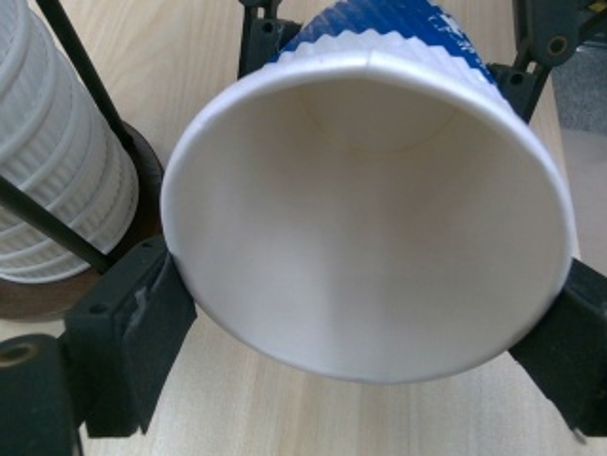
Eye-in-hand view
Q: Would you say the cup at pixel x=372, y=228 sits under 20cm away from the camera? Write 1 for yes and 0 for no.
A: 1
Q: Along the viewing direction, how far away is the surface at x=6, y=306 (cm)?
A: 17cm
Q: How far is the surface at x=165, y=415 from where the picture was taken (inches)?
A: 7in
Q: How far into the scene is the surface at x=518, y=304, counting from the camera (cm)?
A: 8cm
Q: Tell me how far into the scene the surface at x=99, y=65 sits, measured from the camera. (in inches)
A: 9in
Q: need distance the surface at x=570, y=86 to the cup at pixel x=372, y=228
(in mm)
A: 1244mm
